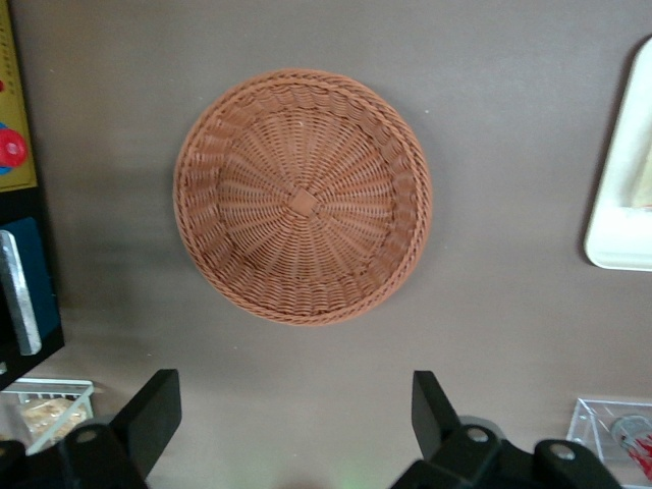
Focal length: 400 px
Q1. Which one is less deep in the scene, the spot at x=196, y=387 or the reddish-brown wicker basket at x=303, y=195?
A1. Looks like the reddish-brown wicker basket at x=303, y=195.

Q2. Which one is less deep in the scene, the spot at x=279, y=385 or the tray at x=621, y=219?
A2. Looks like the tray at x=621, y=219.

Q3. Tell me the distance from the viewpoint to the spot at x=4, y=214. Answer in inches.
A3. Roughly 17.6 inches.

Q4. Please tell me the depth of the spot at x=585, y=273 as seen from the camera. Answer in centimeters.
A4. Estimated at 50.3 centimeters.

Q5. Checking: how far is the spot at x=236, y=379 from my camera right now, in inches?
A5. Looks like 23.5 inches.

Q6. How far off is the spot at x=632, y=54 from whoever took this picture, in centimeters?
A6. I'd estimate 42.1 centimeters.

